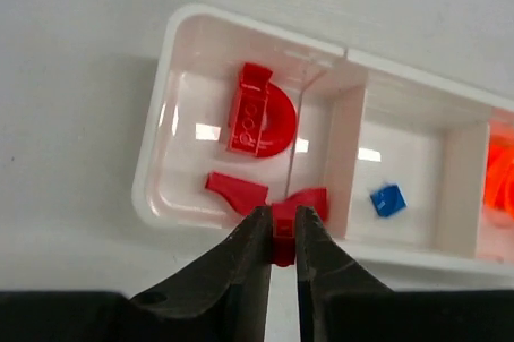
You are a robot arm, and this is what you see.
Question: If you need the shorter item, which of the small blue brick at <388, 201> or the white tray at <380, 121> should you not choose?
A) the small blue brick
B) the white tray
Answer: B

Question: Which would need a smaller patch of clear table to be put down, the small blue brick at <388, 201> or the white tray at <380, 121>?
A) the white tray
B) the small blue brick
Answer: B

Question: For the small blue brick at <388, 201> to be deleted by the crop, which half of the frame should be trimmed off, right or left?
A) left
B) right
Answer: B

